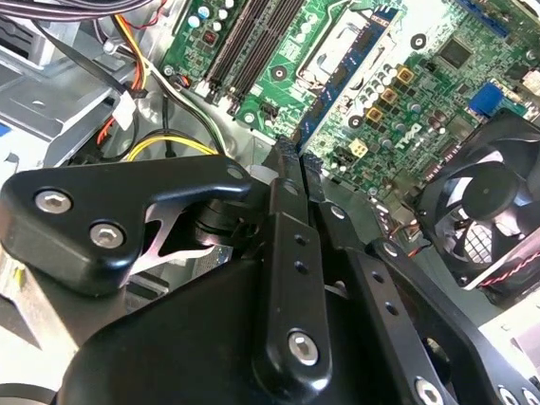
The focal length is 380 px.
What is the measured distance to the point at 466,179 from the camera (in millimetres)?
258

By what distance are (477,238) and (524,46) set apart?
161mm

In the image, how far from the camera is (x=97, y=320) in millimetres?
68

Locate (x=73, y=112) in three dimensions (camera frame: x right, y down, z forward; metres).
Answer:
(-0.097, -0.044, 0.182)

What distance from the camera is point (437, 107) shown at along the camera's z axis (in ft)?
0.995

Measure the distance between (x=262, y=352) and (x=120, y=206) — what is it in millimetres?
43

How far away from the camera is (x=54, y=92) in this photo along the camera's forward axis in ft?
0.617

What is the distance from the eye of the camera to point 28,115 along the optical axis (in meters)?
0.165

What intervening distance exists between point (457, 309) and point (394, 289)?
0.086 ft

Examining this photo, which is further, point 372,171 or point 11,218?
point 372,171

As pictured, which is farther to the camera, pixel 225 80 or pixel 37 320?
pixel 225 80

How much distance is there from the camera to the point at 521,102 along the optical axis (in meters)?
0.277

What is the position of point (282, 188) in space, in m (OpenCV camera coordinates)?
(0.004, -0.005, 0.120)

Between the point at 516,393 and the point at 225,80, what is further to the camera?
the point at 225,80

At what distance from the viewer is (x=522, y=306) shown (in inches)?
8.04

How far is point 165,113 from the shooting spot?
0.306 metres

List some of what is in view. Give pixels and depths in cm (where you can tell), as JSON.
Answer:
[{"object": "fan", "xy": [492, 204], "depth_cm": 22.7}, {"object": "ram", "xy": [344, 74]}]

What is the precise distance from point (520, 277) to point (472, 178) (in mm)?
74
